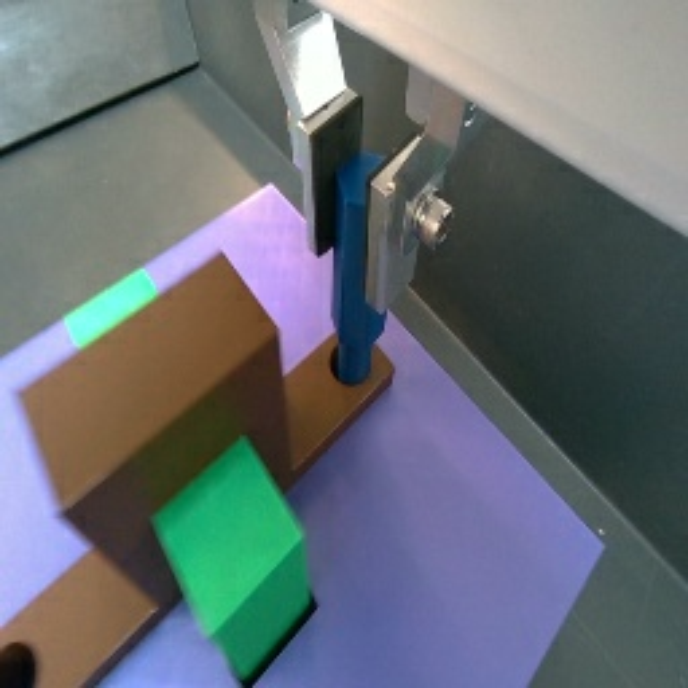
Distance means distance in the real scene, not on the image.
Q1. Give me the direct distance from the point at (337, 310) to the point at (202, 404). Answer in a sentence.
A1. The 3D distance between the point at (337, 310) and the point at (202, 404) comes to 0.075 metres.

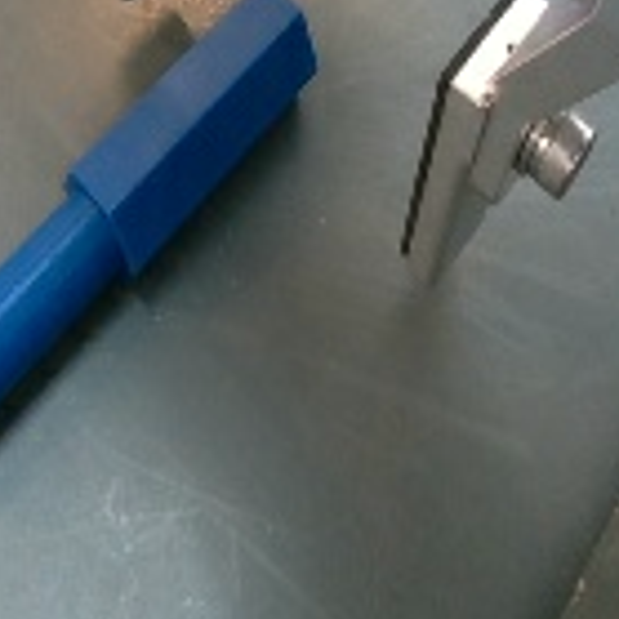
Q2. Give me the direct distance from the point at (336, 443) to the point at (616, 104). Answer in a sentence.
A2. The 3D distance between the point at (336, 443) and the point at (616, 104) comes to 0.094 metres.

